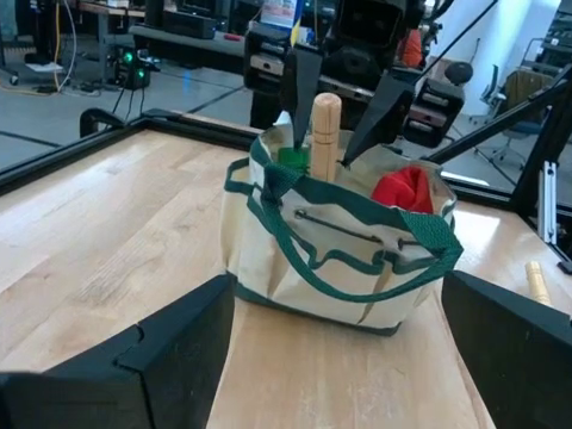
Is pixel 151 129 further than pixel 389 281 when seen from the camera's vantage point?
Yes

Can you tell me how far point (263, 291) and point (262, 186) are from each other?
0.086 m

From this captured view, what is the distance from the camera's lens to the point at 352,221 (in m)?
0.251

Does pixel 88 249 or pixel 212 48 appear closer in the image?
pixel 88 249

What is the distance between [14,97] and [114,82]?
108.1 centimetres

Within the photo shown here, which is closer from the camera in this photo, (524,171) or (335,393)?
(335,393)

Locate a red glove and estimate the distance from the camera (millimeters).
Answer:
(404, 188), 293 millimeters

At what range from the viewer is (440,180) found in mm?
304

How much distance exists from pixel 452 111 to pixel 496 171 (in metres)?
4.630

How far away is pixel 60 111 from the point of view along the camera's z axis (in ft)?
11.553

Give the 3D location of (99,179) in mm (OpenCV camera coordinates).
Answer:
(-247, -46, 519)

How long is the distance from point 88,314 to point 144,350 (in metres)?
0.281

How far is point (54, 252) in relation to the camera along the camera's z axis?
0.367m

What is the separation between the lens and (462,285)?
94 millimetres

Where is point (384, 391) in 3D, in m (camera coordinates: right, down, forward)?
(0.075, 0.134, 0.288)

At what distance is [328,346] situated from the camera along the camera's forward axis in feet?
1.050

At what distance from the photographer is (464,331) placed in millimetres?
93

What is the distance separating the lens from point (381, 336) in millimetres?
342
